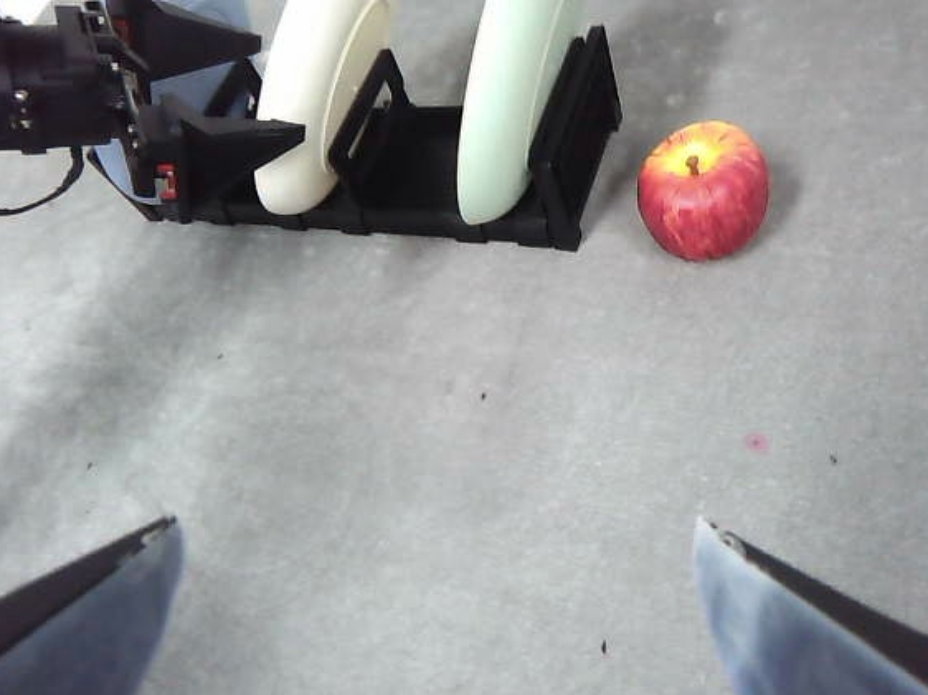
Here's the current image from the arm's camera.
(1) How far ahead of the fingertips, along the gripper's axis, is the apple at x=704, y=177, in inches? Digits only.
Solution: 12.0
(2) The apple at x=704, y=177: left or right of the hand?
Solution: right
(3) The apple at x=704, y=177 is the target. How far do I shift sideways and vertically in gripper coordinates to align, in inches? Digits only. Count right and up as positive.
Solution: 5.3, 1.4
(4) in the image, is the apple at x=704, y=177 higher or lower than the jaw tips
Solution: higher
